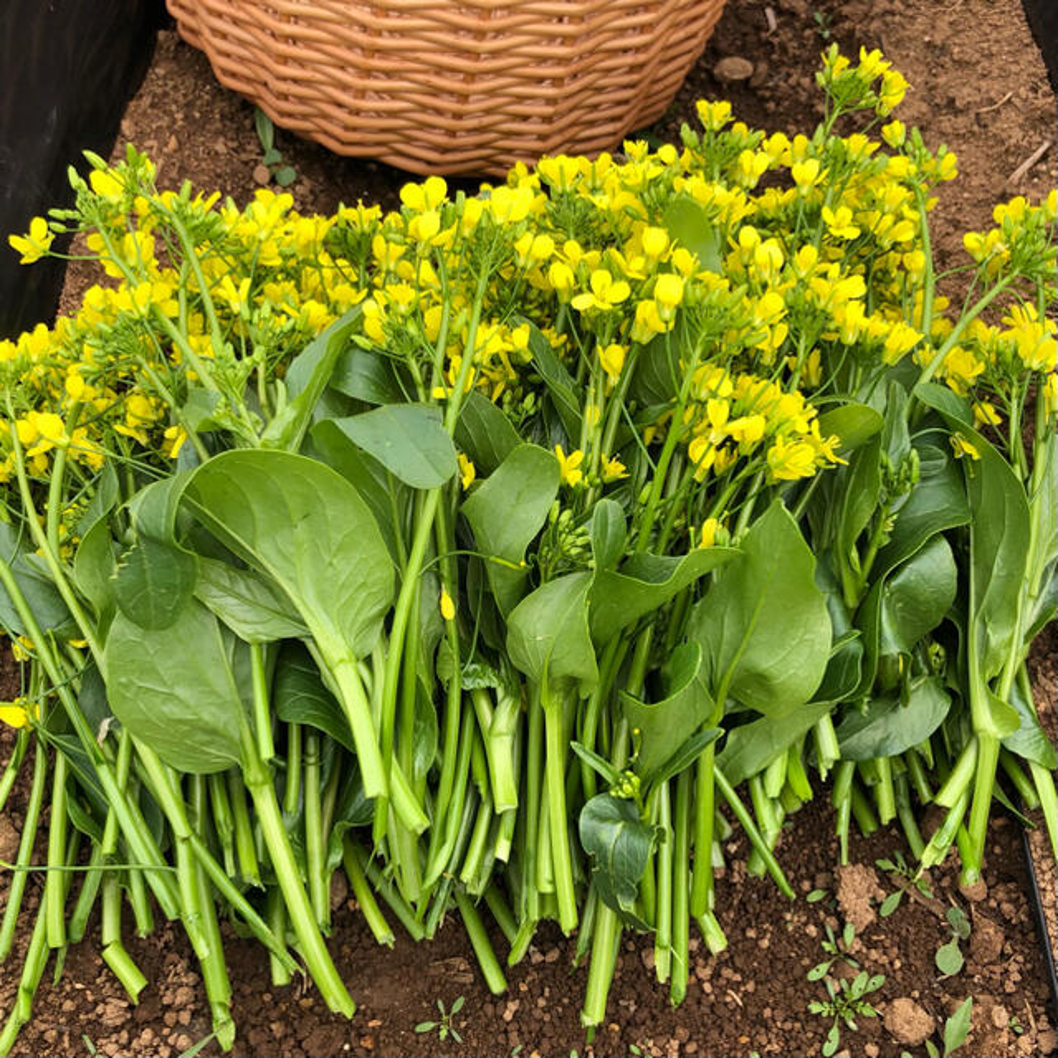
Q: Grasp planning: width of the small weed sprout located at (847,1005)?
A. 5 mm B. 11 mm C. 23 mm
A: C. 23 mm
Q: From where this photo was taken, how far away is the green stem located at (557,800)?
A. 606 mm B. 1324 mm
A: A. 606 mm
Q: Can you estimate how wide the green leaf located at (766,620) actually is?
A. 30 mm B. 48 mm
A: B. 48 mm
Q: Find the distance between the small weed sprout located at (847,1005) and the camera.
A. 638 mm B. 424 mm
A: A. 638 mm
